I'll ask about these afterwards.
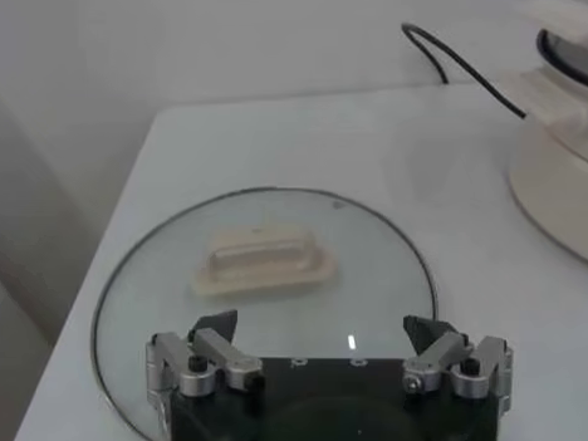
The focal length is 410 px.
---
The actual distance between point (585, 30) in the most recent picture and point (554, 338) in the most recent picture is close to 8.6 in.
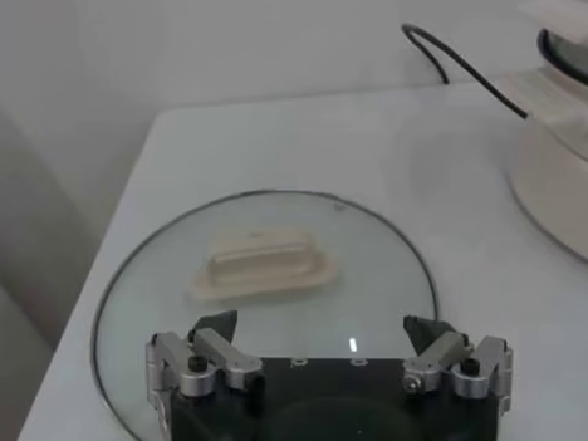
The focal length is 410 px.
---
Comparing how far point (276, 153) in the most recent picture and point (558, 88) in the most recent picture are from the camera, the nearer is point (558, 88) in the most recent picture.
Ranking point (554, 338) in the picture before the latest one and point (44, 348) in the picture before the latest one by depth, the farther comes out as point (44, 348) in the picture before the latest one.
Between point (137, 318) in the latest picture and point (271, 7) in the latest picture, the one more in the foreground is point (137, 318) in the latest picture.
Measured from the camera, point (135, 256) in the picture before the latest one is 15.2 in away.
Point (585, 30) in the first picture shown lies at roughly 10.5 in from the camera.
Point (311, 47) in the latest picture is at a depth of 23.5 in.
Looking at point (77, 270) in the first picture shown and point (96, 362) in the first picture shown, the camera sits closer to point (96, 362) in the first picture shown.
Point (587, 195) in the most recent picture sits 13.0 in from the camera.
